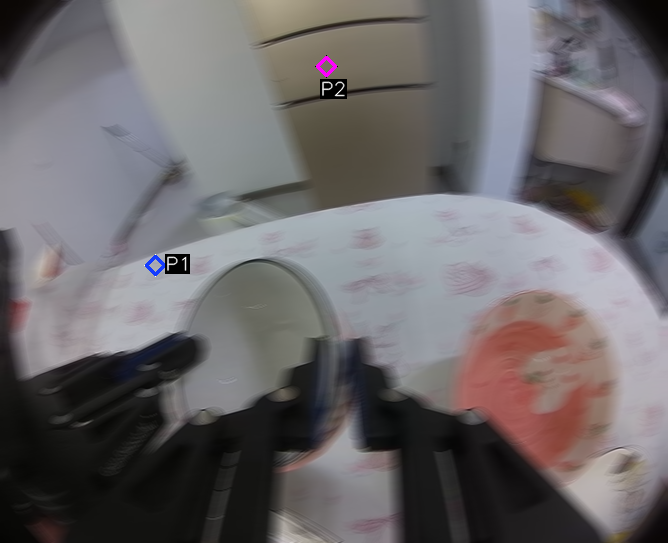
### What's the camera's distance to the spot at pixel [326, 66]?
Around 0.599 m.

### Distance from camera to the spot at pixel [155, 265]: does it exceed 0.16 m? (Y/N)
Y.

